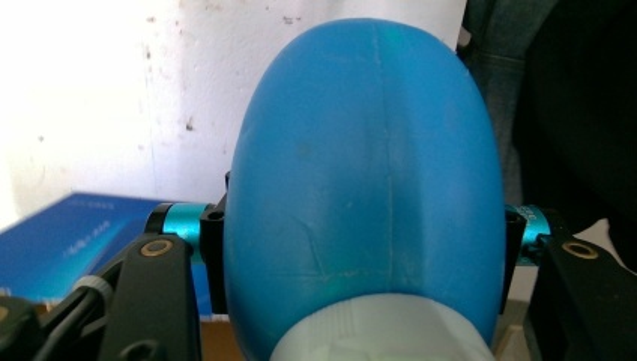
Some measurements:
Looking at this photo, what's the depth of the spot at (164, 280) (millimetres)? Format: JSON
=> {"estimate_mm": 66}
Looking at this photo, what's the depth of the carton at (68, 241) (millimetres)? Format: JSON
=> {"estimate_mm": 272}
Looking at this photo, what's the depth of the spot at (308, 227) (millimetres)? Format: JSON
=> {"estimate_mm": 66}
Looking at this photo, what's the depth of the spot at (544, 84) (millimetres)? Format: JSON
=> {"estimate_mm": 348}
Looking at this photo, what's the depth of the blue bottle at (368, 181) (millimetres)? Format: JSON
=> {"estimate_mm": 66}
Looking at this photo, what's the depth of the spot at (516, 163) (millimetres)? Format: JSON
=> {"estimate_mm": 416}
